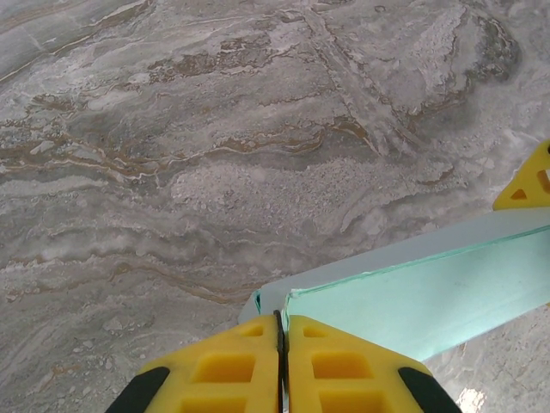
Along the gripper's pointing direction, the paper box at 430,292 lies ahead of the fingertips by 0.8 in.
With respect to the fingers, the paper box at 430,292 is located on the right.
